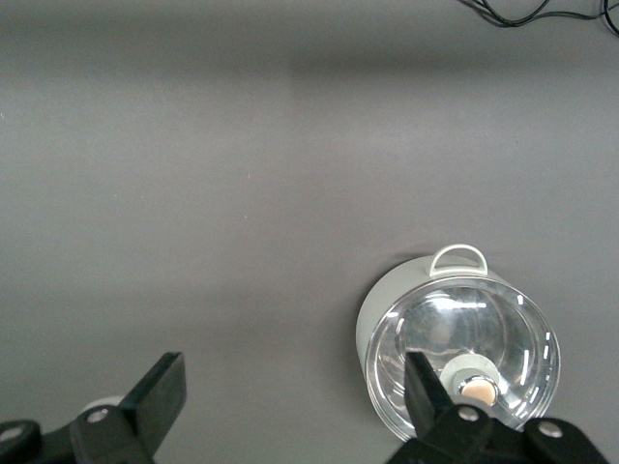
the surface at <501, 263> or the surface at <80, 444> in front:
surface at <80, 444>
Euclidean the surface at <19, 28>–the surface at <501, 263> (cm):
81.1
depth to the surface at <289, 221> (cm):
58.1
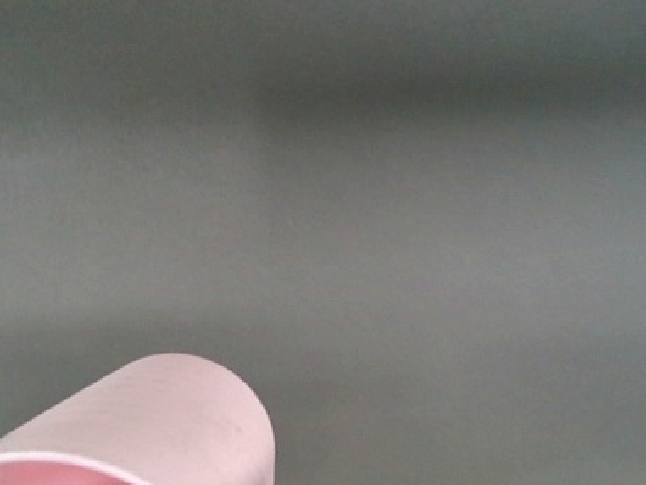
Euclidean the surface at <645, 338>–the surface at <48, 180> (cm):
40.2
depth to the surface at <239, 284> (cm):
42.8
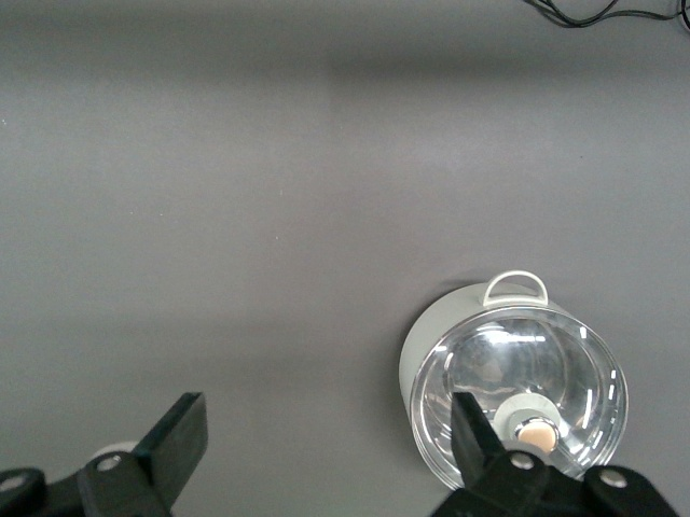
Euclidean the surface at <55, 396>–the surface at <311, 280> (cm):
42.8
depth to the surface at <300, 459> (cm):
62.6
